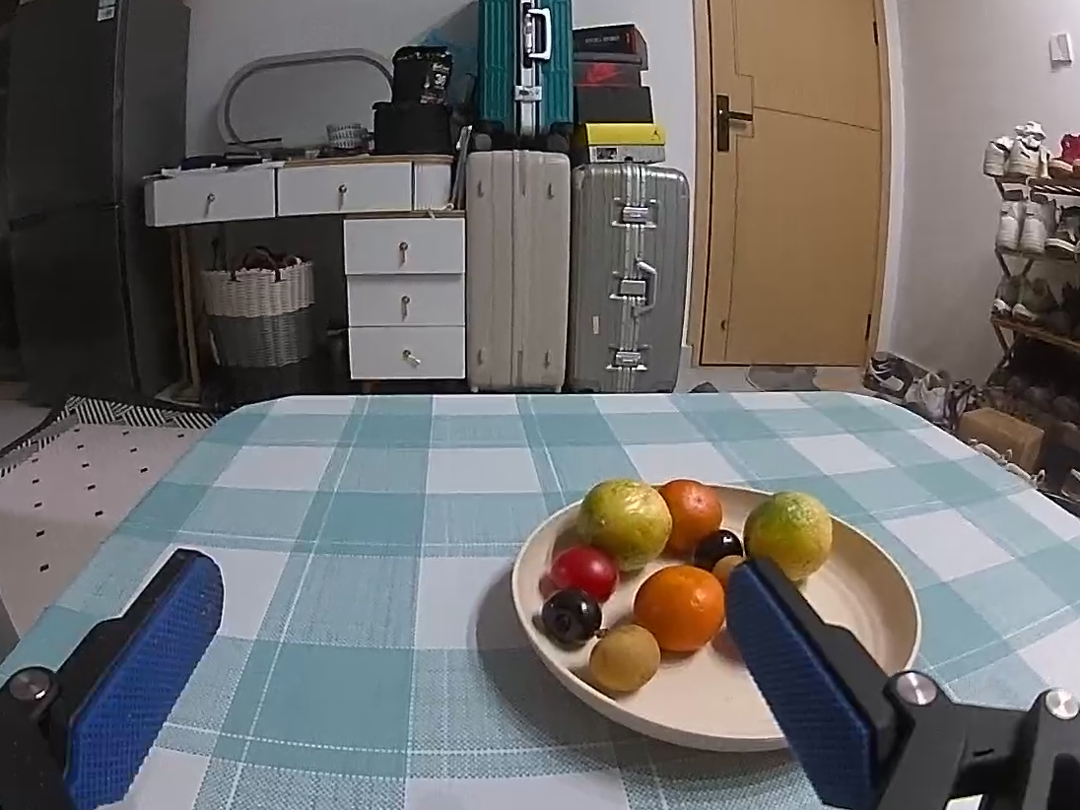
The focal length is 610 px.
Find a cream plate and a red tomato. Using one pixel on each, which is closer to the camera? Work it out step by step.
Cream plate: pixel (706, 703), depth ≈ 20.7 cm
Red tomato: pixel (585, 570), depth ≈ 26.6 cm
Comparison: 20.7 < 26.6
Closer: cream plate
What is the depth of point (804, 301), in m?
2.259
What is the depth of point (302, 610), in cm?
27.4
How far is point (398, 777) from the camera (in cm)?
18.1
